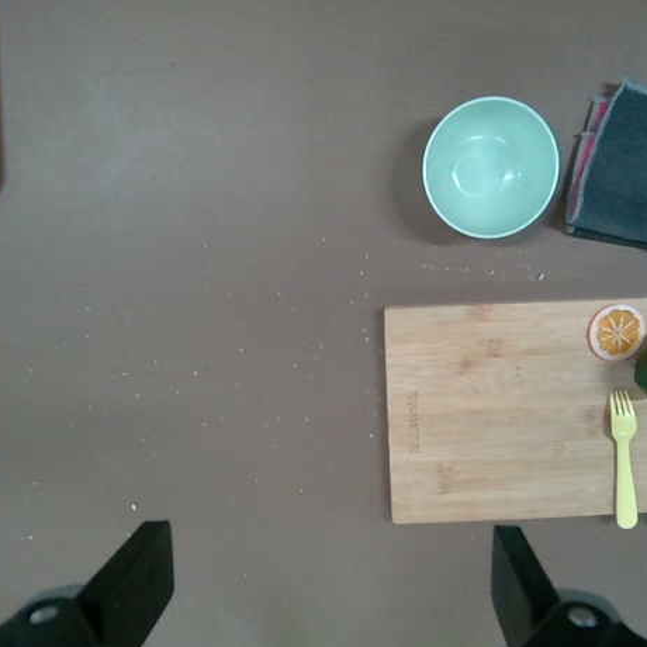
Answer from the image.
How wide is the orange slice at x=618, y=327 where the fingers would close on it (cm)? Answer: 5.6
